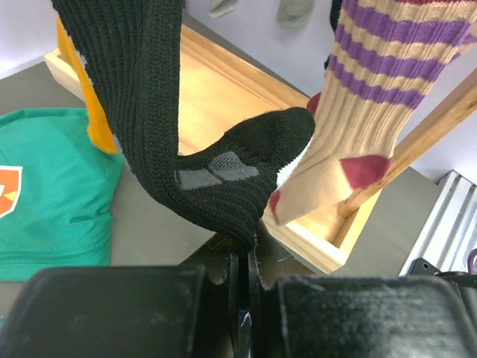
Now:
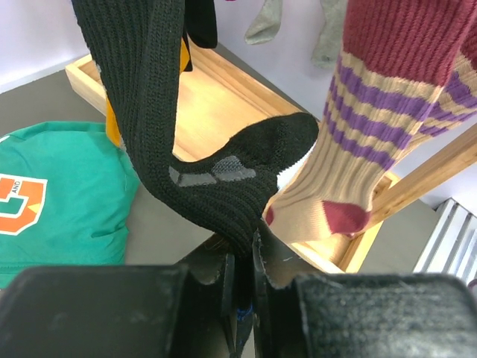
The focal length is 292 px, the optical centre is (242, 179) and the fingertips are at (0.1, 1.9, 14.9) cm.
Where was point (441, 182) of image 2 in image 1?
[434, 144]
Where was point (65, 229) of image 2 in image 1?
[43, 216]
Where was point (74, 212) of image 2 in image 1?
[51, 199]
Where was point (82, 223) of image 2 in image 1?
[60, 209]
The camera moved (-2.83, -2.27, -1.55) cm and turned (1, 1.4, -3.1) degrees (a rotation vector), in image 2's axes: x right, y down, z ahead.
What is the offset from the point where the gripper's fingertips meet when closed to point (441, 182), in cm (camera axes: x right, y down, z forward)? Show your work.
Same point in image 1: (434, 144)
Lens distortion: small
Without the rotation = (434, 144) rotated by (-1, -1.4, 3.1) degrees = (425, 160)
Disparity in y = 160 − 182 = -22 px
Pixels from centre = 160 − 179 = -19 px
Depth = (focal length × move down − pixels from centre × move ahead) ÷ disparity = (292 × (-2.27) − (-19) × (-1.55)) ÷ (-22) = (-662.84 − 29.45) ÷ (-22) = -692.29 ÷ (-22) = 31.5 cm
Right of the camera ≈ 21.8 cm
Down from the camera ≈ 0.3 cm
From the fingertips = (right, down, depth) − fingertips = (21.8, 0.3, 31.5) − (0.1, 1.9, 14.9) = (21.7, -1.6, 16.6) cm
Would closing now pinch that exact spot? no
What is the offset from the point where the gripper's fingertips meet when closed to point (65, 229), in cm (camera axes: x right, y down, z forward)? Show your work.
Same point in image 1: (43, 216)
Lens distortion: small
Without the rotation = (43, 216) rotated by (-1, -1.4, 3.1) degrees = (30, 211)
Disparity in x = 30 − 65 = -35 px
Pixels from centre = 30 − 242 = -212 px
Depth = (focal length × move right − pixels from centre × move ahead) ÷ disparity = (292 × (-2.83) − (-212) × (-1.55)) ÷ (-35) = (-826.36 − 328.6) ÷ (-35) = -1154.96 ÷ (-35) = 33.0 cm
Right of the camera = (x − centre x) × depth ÷ focal length = (65 − 242) × 33.0 ÷ 292 = -20.0 cm
Down from the camera = (y − centre y) × depth ÷ focal length = (229 − 179) × 33.0 ÷ 292 = 5.7 cm
From the fingertips = (right, down, depth) − fingertips = (-20.0, 5.7, 33.0) − (0.1, 1.9, 14.9) = (-20.1, 3.8, 18.1) cm
Would closing now pinch that exact spot? no
